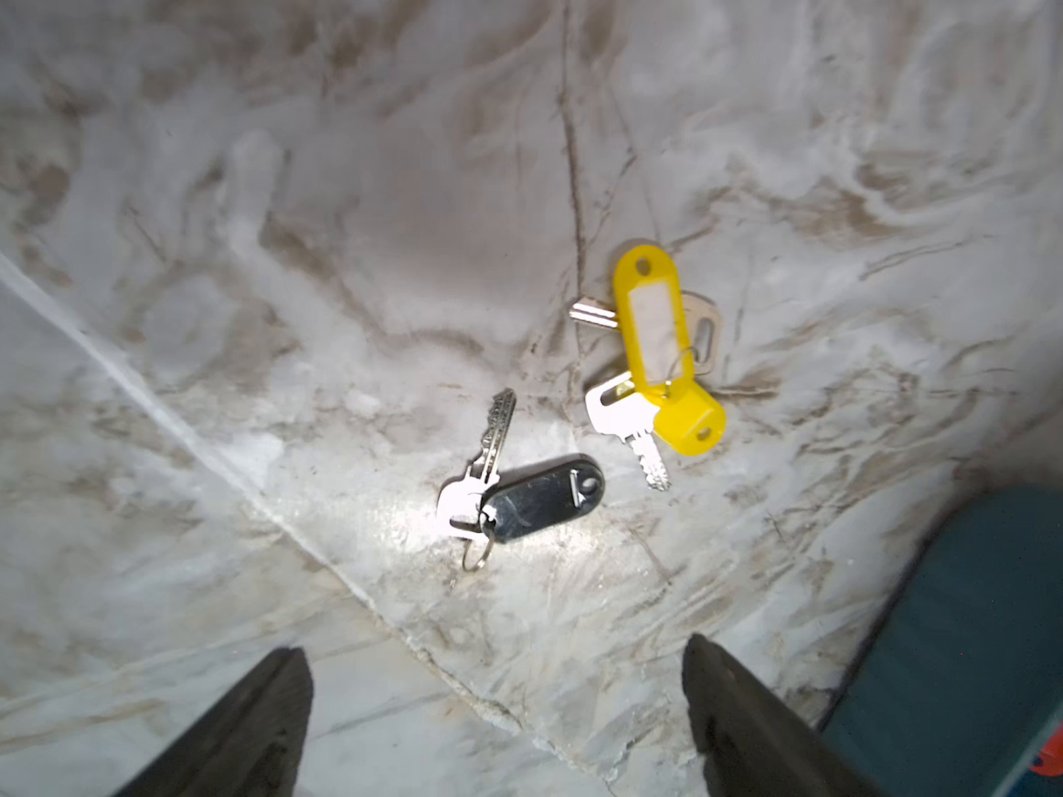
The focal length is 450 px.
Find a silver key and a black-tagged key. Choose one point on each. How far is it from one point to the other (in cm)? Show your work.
Silver key: at (622, 416), depth ~ 16.3 cm
Black-tagged key: at (547, 499), depth ~ 16.5 cm
Gap across the image ~ 3.9 cm
Depth gap = 16.5 - 16.3 = 0.2 cm
Distance = sqrt(gap across the image**2 + depth gap**2) = sqrt(3.9**2 + 0.2**2) = 3.9 cm
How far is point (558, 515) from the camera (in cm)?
16.8
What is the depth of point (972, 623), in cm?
18.4
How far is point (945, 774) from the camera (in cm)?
18.0
